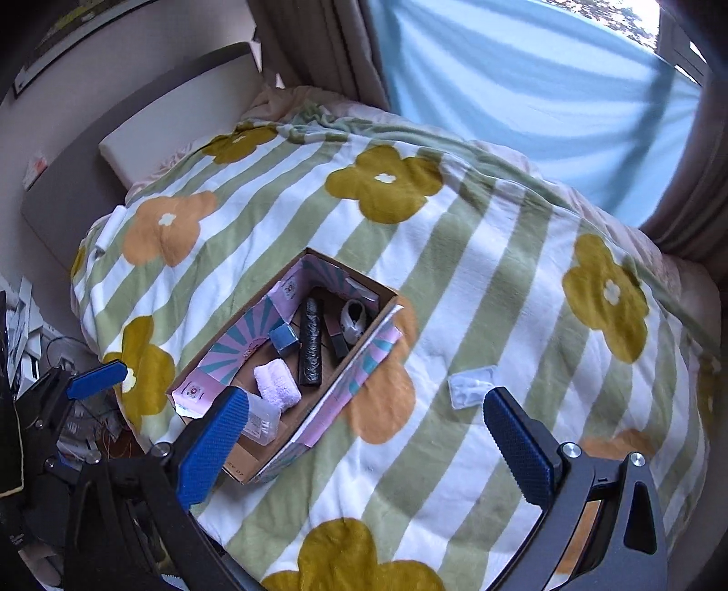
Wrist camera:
Find the real distance, not the image one, between the spot at pixel <162, 187> and the spot at pixel <471, 500>. I need it in mm. Format: JSON -> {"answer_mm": 1047}
Find the real distance, not the image one, between the spot at pixel <200, 453> and the spot at pixel <315, 344>. I need it in mm. Format: JSON -> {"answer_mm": 355}
Find the real distance, not the image one, between the spot at pixel <461, 133> and the spot at pixel <505, 515>. I need it in mm. Format: JSON -> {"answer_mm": 1124}
